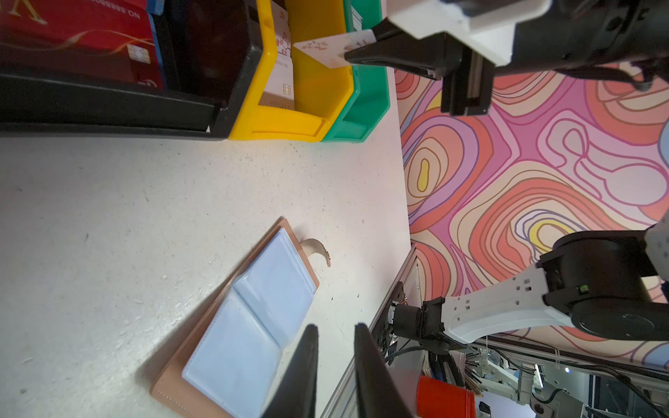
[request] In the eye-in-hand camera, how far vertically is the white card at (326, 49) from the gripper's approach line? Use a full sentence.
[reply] Viewed through the wrist-mounted camera, the white card at (326, 49) is displaced vertically from the gripper's boresight by 10.9 centimeters up.
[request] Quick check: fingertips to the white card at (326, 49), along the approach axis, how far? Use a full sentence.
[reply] Projected onto the approach axis, the distance from the fingertips to the white card at (326, 49) comes to 16.4 centimeters.
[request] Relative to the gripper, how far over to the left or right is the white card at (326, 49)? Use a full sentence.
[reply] To be in line with the white card at (326, 49), the fingertips should slide 0.8 centimeters to the left.
